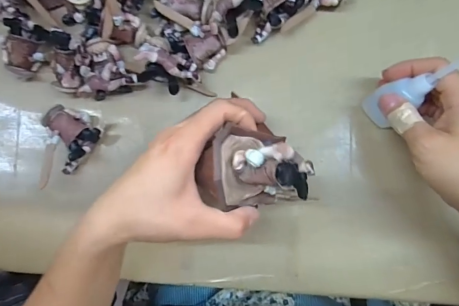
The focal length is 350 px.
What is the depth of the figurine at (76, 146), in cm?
35.1
